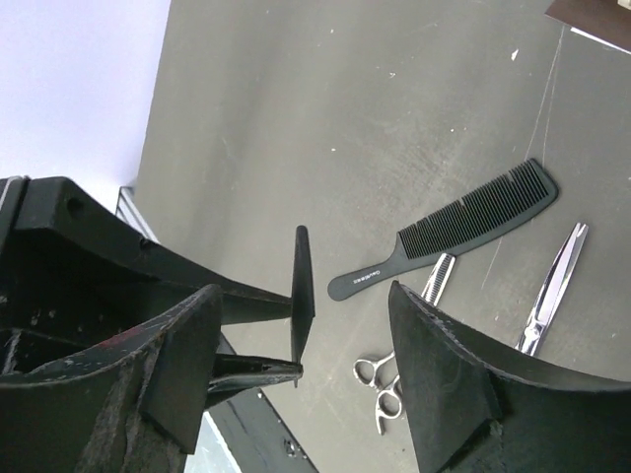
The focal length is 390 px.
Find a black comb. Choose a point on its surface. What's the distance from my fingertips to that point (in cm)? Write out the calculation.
Where the fingertips would meet: pixel (305, 292), depth ≈ 14.9 cm
Black comb: pixel (491, 211), depth ≈ 25.7 cm
Ahead = object depth - fingertip depth = 25.7 - 14.9 = 10.8 cm
Right of the fingertips ≈ 12.1 cm
Down from the fingertips ≈ -3.9 cm
Straight-line distance = √(ahead² + right² + down²) = √(10.8² + 12.1² + (-3.9)²) = 16.7 cm
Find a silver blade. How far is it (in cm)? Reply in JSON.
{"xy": [441, 271], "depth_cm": 28.1}
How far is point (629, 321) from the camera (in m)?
0.208
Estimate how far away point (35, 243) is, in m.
0.119
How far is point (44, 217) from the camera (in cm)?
11.7
